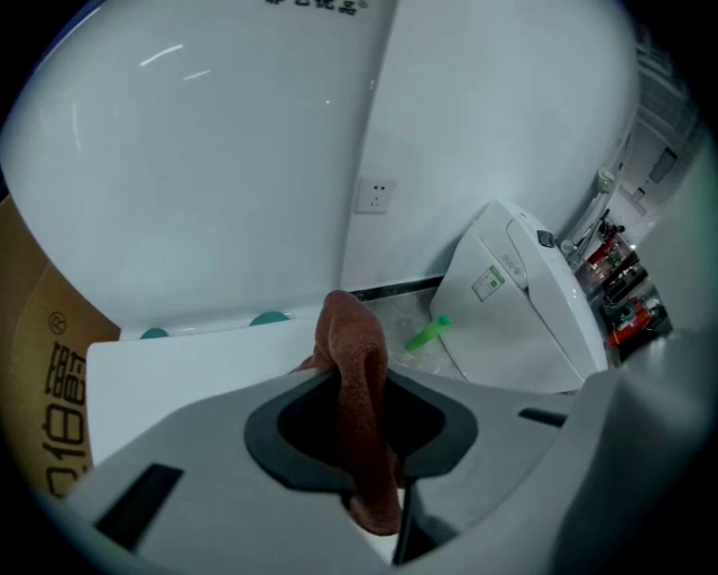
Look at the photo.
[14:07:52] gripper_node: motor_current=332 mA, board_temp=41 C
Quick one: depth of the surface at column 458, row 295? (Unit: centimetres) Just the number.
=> 55
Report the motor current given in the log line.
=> 332 mA
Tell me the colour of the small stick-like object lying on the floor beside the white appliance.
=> It is bright green.
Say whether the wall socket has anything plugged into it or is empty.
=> empty
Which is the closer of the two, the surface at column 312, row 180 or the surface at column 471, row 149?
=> surface at column 312, row 180
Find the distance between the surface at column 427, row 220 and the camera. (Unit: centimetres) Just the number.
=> 46
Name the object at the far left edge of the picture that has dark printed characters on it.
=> a cardboard box
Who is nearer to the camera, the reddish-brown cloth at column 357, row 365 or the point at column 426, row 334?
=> reddish-brown cloth
